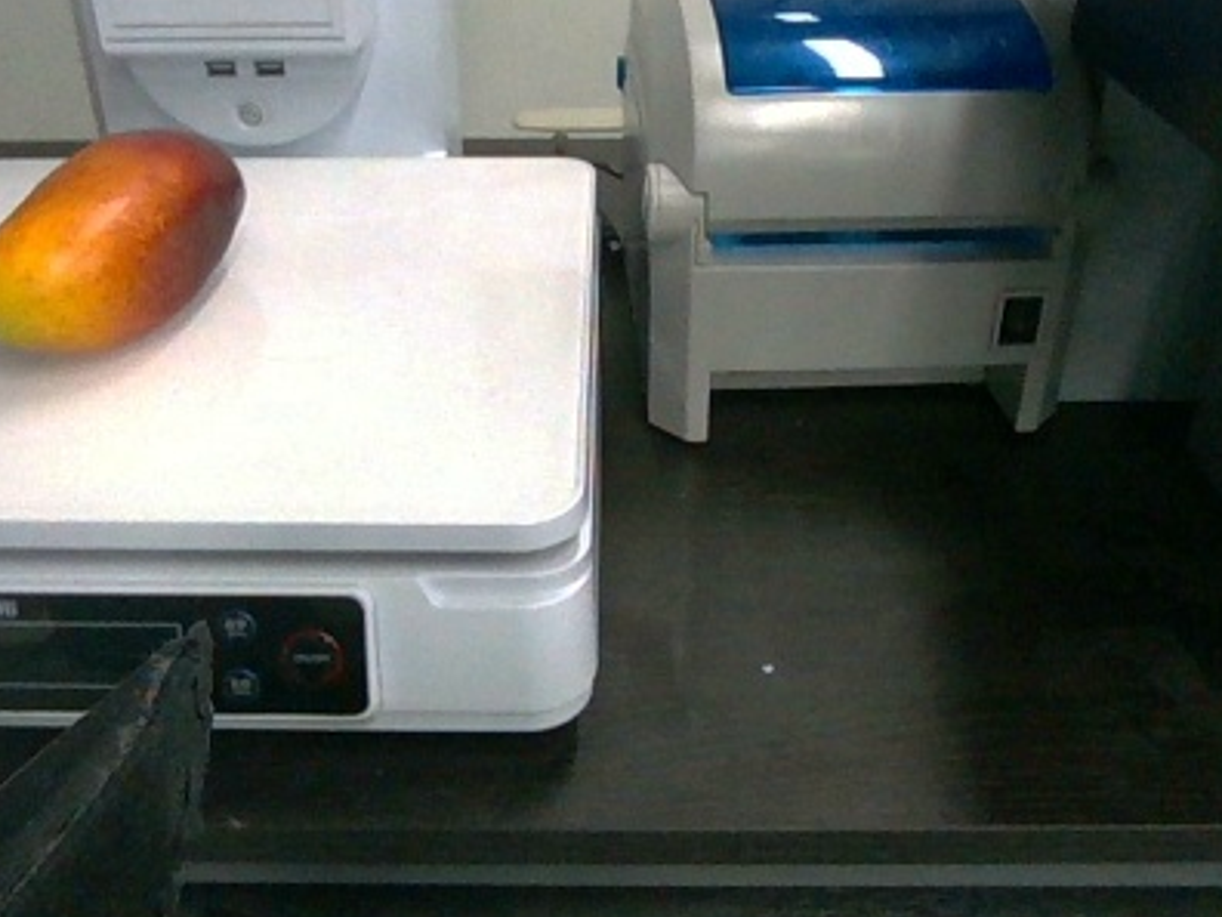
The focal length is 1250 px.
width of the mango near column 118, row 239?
About 59mm
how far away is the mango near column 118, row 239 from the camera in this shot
About 391mm
